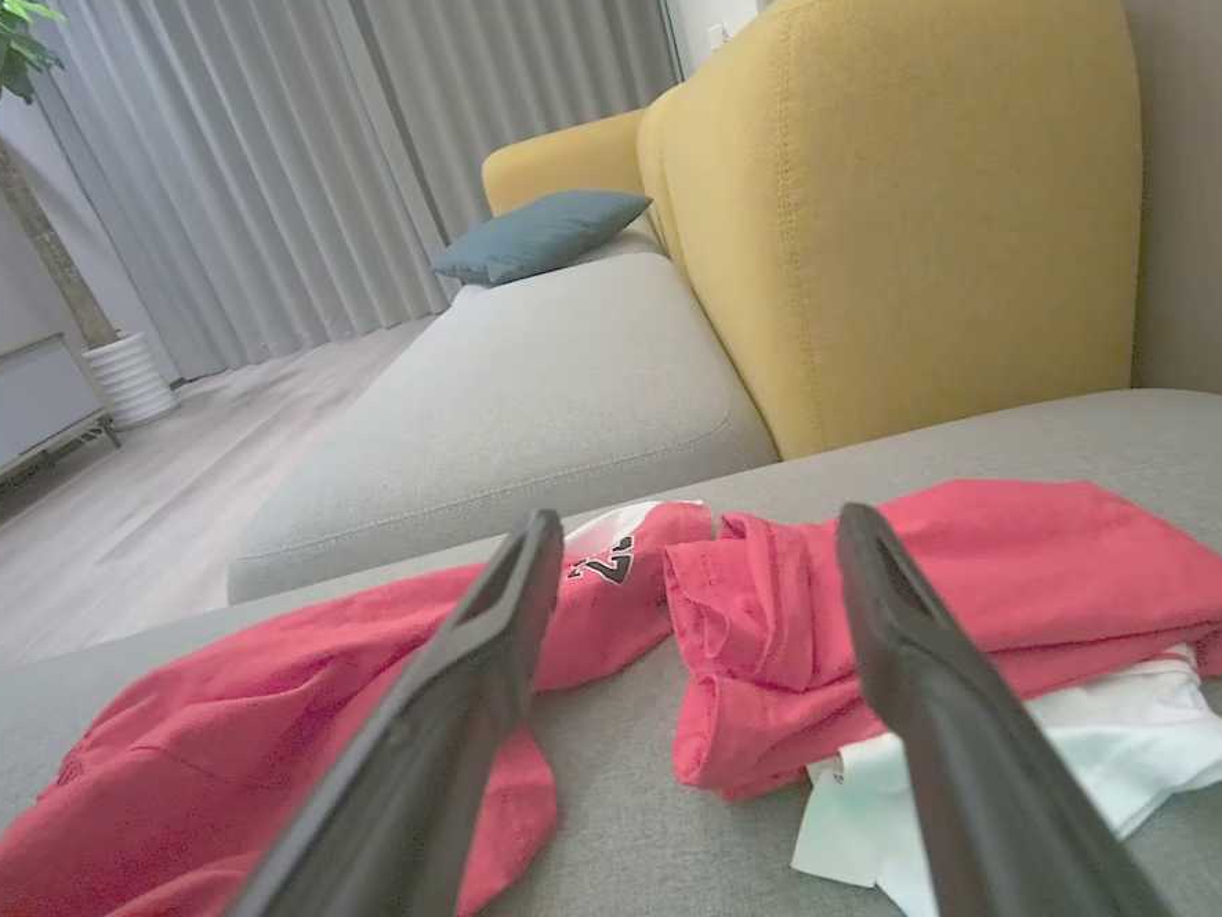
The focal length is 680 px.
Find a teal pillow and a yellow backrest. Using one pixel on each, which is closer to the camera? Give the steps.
Teal pillow: at (526, 242), depth: about 163.2 cm
Yellow backrest: at (894, 148), depth: about 48.2 cm
Comparison: 48.2 < 163.2
Closer to the camera: yellow backrest
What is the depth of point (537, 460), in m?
0.65
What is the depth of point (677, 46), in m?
3.14
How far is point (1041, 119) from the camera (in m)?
0.48
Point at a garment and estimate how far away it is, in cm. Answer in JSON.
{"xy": [195, 763], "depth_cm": 22.3}
